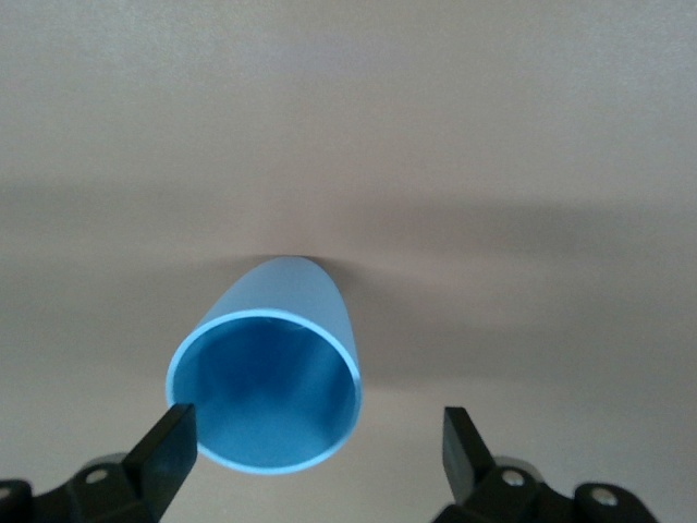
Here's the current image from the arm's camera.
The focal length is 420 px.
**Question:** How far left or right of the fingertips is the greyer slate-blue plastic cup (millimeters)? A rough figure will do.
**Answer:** left: 36

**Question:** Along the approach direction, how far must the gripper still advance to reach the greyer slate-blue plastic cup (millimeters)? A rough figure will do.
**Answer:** 72

